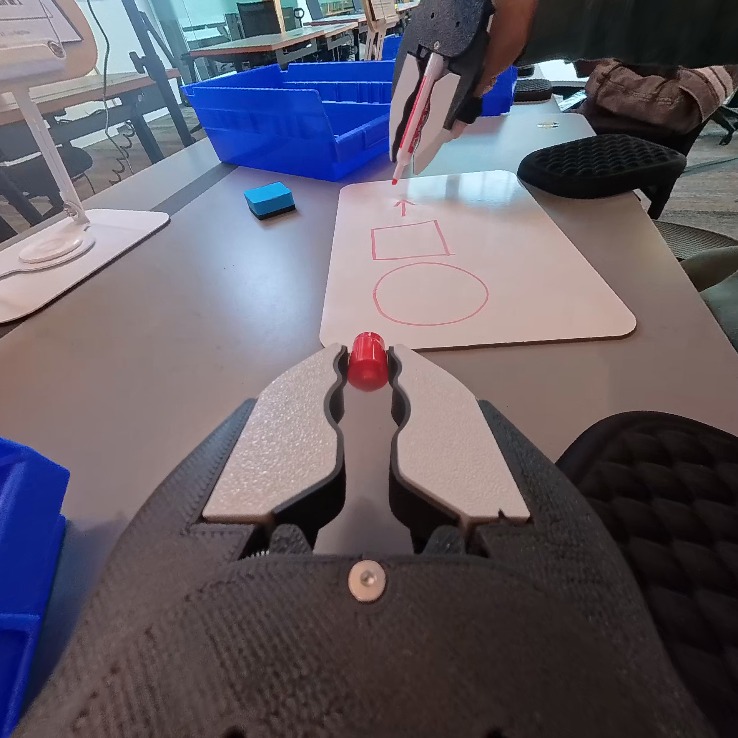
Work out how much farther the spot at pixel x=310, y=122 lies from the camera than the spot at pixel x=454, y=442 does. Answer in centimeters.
31.7
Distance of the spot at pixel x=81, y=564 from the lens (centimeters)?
15.0
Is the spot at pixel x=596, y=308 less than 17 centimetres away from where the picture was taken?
no
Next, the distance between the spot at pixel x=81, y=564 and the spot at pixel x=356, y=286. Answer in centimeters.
24.7
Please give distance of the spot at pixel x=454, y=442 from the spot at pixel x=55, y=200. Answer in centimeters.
289.9
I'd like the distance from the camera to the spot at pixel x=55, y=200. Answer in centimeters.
192.1
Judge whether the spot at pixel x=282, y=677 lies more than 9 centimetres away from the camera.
no
